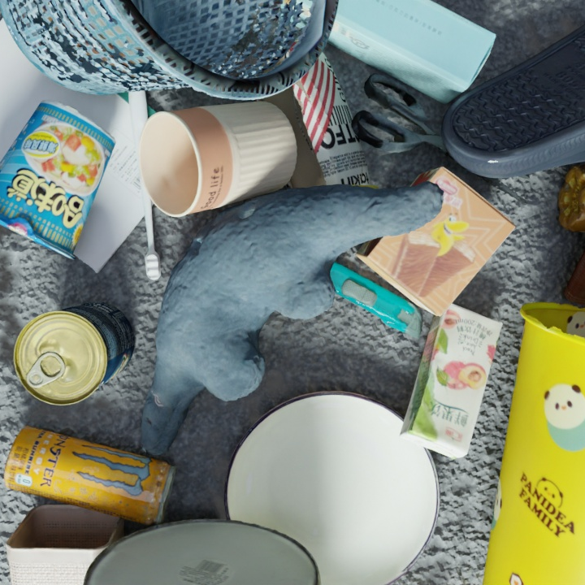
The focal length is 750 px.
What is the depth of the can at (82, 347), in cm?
64.0
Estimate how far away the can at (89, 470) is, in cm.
67.7
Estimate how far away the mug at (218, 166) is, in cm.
62.5
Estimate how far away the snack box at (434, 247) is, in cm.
62.9
